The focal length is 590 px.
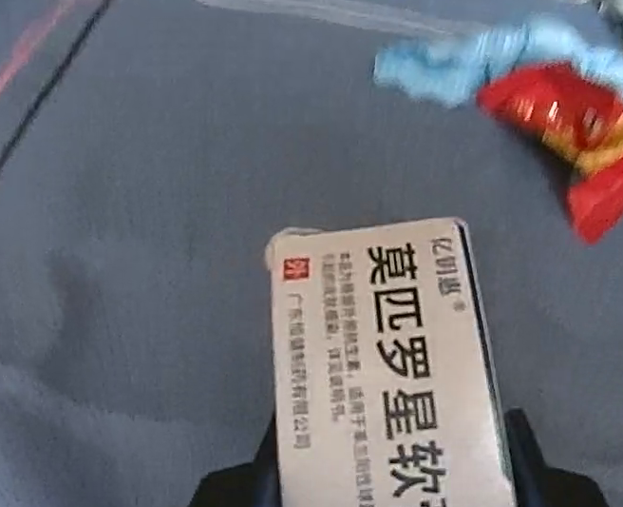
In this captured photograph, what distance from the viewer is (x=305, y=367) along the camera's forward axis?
106 millimetres

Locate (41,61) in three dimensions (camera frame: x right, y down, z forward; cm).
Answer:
(-12.6, -8.7, 23.8)

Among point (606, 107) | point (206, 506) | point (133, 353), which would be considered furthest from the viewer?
point (606, 107)

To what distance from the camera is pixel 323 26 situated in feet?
0.904

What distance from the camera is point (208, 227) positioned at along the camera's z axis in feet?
0.627

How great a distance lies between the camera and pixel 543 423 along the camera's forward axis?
0.515 ft

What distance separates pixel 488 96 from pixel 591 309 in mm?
107

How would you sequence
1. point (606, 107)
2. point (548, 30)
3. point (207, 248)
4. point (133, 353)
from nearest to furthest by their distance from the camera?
point (133, 353) → point (207, 248) → point (606, 107) → point (548, 30)

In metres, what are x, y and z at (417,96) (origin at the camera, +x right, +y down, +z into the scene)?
(0.045, -0.069, 0.246)

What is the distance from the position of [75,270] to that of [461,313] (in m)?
0.125

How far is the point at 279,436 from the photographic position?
101 millimetres

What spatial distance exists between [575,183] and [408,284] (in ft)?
0.429

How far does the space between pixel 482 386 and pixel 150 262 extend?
118 millimetres

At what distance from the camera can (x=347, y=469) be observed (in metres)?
0.095

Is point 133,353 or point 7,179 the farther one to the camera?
point 7,179

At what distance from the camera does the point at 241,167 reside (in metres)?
0.209

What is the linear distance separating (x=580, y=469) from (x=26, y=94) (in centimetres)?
25.2

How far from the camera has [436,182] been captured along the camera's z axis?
21.5 centimetres

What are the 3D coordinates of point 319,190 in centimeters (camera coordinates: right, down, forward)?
(0.3, -2.2, 20.5)

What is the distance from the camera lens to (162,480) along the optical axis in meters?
0.138

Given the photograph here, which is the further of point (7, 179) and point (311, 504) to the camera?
point (7, 179)

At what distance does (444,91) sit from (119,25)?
0.524 ft

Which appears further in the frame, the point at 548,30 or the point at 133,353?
the point at 548,30
